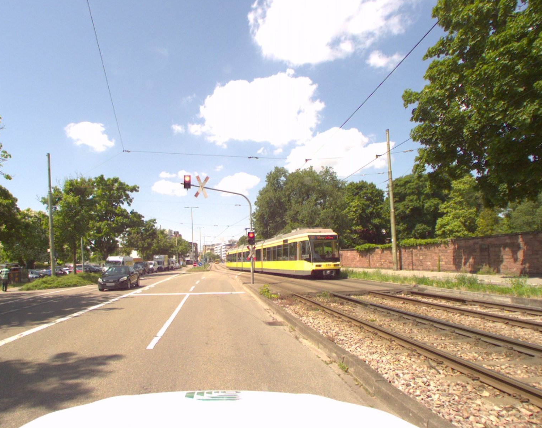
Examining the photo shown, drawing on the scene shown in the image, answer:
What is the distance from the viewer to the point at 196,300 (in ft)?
43.6

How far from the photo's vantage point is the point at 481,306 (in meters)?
10.9

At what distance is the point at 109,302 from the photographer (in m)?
12.3

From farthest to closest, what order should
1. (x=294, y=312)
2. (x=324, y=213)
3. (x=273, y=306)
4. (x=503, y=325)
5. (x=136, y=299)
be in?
(x=324, y=213) → (x=136, y=299) → (x=273, y=306) → (x=294, y=312) → (x=503, y=325)

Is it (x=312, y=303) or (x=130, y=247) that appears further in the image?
(x=130, y=247)

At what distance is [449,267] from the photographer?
76.5 ft

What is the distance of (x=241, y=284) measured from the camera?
21223mm

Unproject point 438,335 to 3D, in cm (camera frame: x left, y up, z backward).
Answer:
(-314, -234, -706)

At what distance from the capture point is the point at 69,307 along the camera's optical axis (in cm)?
1098

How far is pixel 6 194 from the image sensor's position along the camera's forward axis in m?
26.3

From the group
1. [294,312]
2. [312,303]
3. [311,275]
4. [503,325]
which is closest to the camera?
[503,325]

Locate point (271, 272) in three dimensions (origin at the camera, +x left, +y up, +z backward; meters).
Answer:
(0.20, -5.84, -34.46)

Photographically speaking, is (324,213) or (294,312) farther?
(324,213)

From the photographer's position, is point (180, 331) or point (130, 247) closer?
point (180, 331)

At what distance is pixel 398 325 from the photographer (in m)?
8.14

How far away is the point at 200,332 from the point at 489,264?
18262 millimetres

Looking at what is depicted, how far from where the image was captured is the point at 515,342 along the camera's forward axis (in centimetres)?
600

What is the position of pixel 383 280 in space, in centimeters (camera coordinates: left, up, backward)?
(-548, -338, -1843)

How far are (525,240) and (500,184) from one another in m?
2.75

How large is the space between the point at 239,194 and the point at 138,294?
8115 mm

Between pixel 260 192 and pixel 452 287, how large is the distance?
182 ft

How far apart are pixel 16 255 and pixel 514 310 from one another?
6992cm

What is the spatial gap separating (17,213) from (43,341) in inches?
1049
